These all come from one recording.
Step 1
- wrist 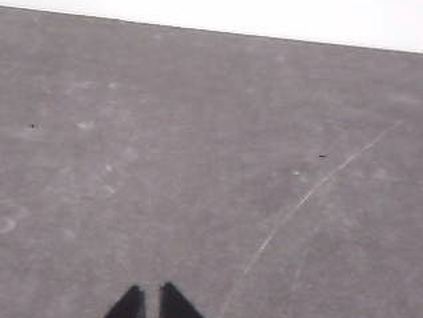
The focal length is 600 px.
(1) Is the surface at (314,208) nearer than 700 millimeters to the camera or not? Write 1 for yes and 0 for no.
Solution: 1
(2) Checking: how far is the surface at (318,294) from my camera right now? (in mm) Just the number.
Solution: 338
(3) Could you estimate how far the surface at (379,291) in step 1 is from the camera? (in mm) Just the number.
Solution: 351
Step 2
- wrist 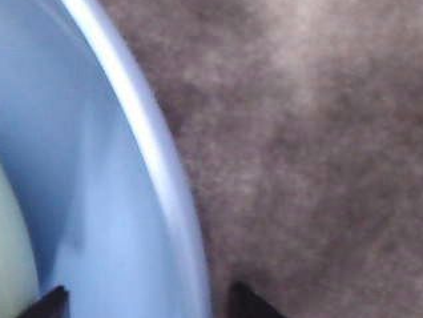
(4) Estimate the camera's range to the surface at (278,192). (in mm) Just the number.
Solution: 112
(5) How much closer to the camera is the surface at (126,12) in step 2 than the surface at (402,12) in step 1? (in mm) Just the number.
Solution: 608
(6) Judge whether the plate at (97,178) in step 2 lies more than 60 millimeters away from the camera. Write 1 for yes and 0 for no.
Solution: 1
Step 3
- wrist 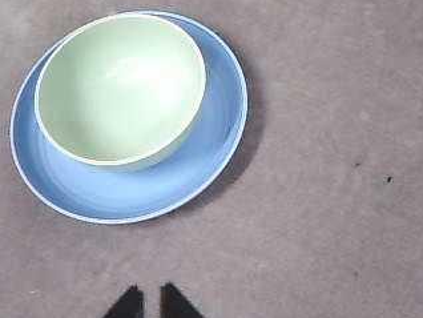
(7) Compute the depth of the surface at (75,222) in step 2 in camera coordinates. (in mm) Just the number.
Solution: 132
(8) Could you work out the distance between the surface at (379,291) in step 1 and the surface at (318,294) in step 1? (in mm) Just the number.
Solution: 38
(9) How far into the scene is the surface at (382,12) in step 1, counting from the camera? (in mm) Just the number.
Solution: 724
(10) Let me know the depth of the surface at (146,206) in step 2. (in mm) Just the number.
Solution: 120
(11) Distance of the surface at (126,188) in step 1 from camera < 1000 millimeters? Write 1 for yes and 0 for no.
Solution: 1
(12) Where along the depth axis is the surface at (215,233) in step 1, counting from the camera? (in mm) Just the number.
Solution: 370
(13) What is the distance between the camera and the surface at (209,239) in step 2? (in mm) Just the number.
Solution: 121
